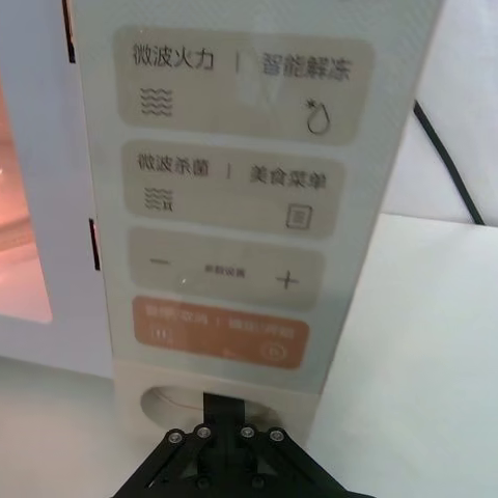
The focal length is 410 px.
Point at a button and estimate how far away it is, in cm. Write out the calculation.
Pixel: (268, 275)
Endpoints: (130, 257), (321, 282)
Span in the image = sqrt((321 - 130)^2 + (282 - 257)^2) = 193 px
Real span ≈ 5.9 cm
Distance = focal length * real span / span in the image = 410 * 5.9 / 193 = 12.5 cm
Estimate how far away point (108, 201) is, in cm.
11.8
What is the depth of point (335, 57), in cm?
8.7
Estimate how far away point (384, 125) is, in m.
0.09
